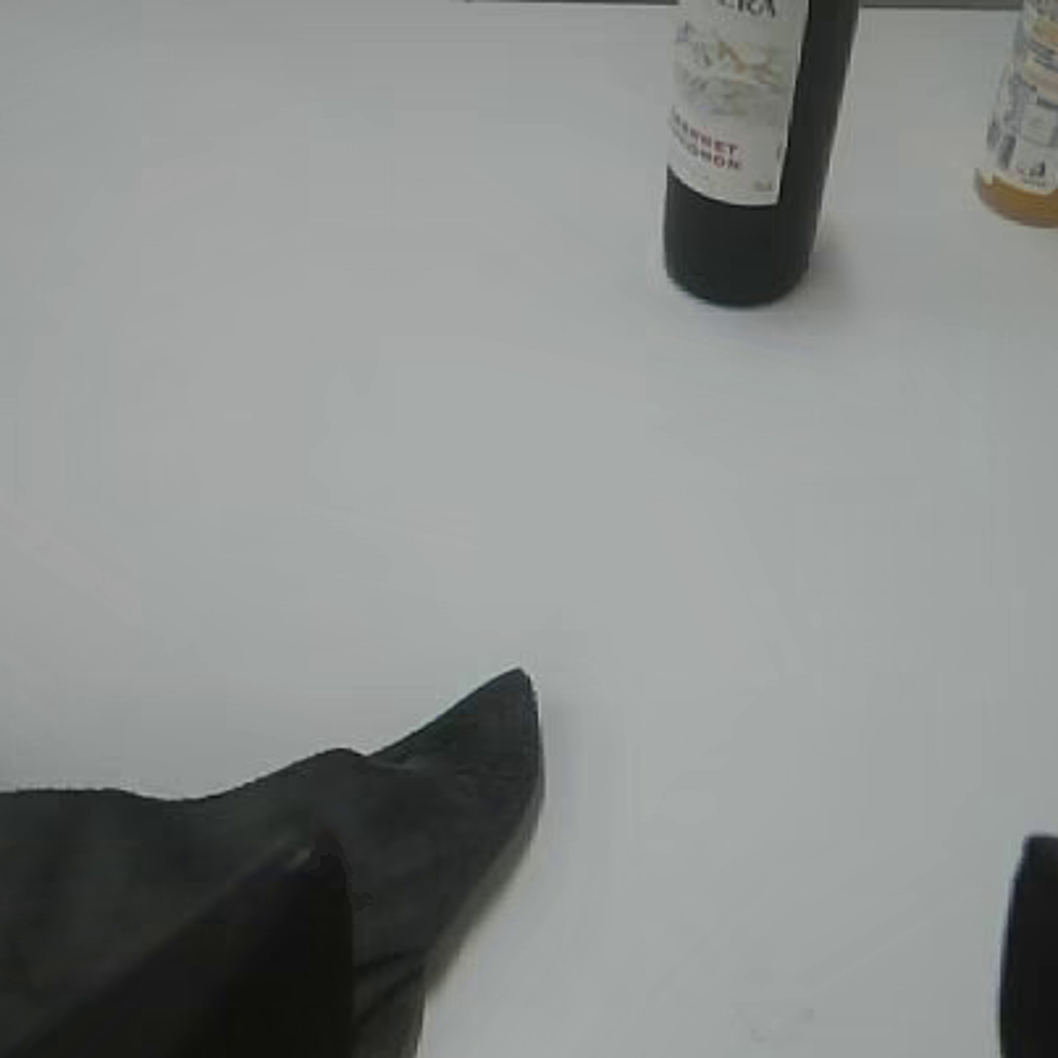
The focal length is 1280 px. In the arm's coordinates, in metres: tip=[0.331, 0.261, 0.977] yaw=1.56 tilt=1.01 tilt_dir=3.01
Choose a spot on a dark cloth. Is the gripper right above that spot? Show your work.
Dark cloth: at (122, 893)
Spot straight below the gripper: below the image
Offset right in the image ≈ -0.090 m
Offset up in the image ≈ 0.075 m
Image right, in the arm's axes = (cos(yaw), sin(yaw)) = (cos(1.56), sin(1.56)) = (0.011, 1.000)
Image up, in the arm's axes = (-sin(yaw), cos(yaw)) = (-1.000, 0.011)
Move = offset right × image right + offset up × image up = -0.090 × (0.011, 1.000) + 0.075 × (-1.000, 0.011) = (-0.076, -0.089) m
Target = tip + move = (0.331, 0.261) + (-0.076, -0.089) = (0.255, 0.172) m
Length of the move = √((-0.076)² + (-0.089)²) = 0.117 m
Lined up (within 0.02 m)? 0.117 ≥ 0.02, so no
